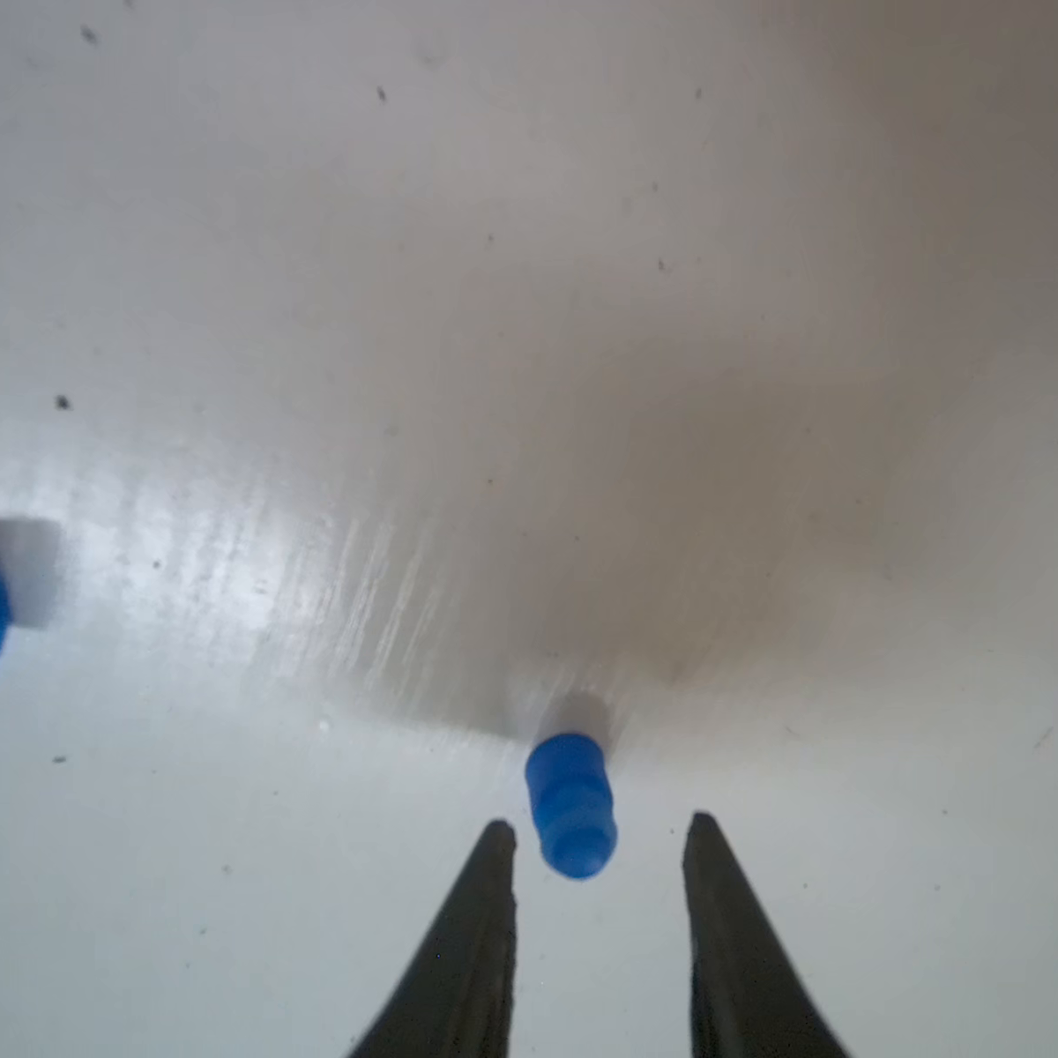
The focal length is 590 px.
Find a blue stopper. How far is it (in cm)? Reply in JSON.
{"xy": [570, 795], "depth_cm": 10.8}
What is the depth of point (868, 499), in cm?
11.9
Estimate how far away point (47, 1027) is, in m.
0.11
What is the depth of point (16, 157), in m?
0.07
